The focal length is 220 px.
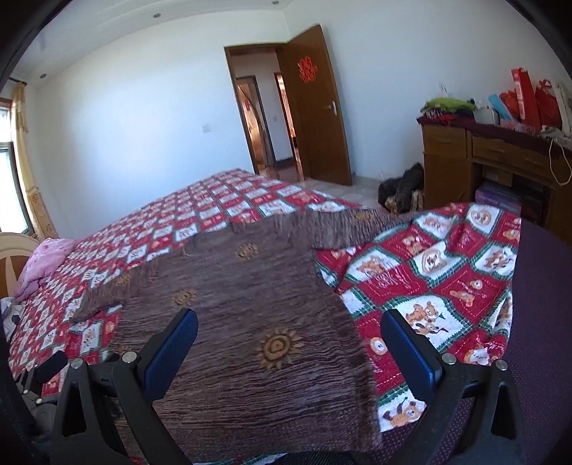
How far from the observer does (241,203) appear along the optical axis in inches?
30.58

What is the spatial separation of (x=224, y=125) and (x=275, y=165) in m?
2.08

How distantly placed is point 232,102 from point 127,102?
1.29 meters

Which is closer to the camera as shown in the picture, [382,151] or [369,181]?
[382,151]

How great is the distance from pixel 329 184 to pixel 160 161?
2084 millimetres

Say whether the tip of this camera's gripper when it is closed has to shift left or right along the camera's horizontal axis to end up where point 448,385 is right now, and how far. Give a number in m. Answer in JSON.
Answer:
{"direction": "right", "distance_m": 0.052}

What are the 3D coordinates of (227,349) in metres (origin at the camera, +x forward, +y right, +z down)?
(0.259, -0.080, 0.136)

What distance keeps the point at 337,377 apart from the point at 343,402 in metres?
0.03

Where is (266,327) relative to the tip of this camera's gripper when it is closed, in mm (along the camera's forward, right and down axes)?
(144, -30, 70)

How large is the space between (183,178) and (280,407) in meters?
2.56

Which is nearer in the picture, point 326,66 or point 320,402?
point 320,402

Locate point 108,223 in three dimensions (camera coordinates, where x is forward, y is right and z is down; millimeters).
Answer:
(1906, -2094, -258)

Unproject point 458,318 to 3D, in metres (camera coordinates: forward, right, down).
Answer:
(0.210, 0.218, 0.093)

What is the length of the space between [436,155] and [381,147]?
1.04 meters

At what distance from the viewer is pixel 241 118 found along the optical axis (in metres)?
2.31

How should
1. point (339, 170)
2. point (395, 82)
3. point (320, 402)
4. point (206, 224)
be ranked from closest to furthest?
point (320, 402)
point (206, 224)
point (395, 82)
point (339, 170)

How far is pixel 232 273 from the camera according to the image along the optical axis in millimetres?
412

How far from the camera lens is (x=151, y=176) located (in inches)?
80.17

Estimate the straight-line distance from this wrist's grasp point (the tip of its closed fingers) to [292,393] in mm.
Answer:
121

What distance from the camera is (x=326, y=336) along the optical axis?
22.8 cm

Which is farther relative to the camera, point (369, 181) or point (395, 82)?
point (369, 181)

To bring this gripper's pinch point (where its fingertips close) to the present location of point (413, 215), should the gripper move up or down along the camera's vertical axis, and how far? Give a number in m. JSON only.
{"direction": "up", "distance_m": 0.102}

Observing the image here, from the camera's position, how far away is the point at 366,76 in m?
1.55

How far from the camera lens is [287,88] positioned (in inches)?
97.44

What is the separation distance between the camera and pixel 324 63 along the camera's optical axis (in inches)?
69.95

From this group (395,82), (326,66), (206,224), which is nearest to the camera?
(206,224)

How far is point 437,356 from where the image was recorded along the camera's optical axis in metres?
0.06
